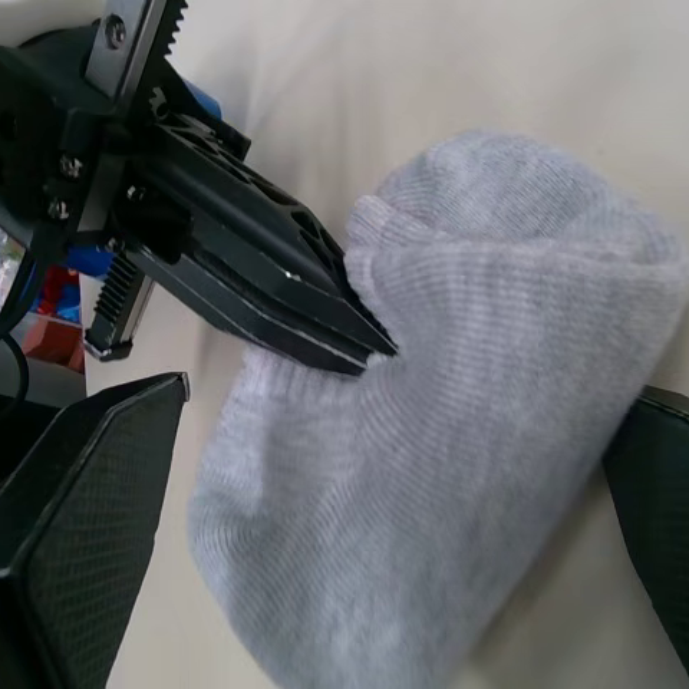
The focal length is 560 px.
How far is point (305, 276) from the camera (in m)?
0.110
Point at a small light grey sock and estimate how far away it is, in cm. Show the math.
Position in the image: (372, 513)
Opposite edges: (254, 655), (588, 170)
Size in pixels = sqrt((588 - 254)**2 + (655 - 170)**2) = 589 px
Real size ~ 10.1 cm
Distance from the camera = focal length * real size / size in pixels = 560 * 10.1 / 589 = 9.6 cm
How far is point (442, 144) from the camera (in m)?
0.117
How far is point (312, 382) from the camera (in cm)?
11.8
